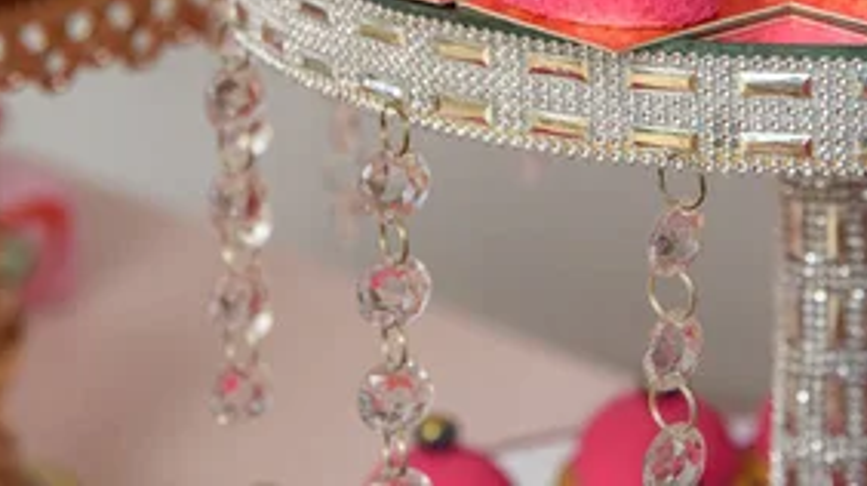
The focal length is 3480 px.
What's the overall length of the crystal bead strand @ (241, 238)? 90 mm
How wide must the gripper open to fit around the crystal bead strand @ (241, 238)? 13 mm
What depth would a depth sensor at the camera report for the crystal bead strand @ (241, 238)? 832 mm
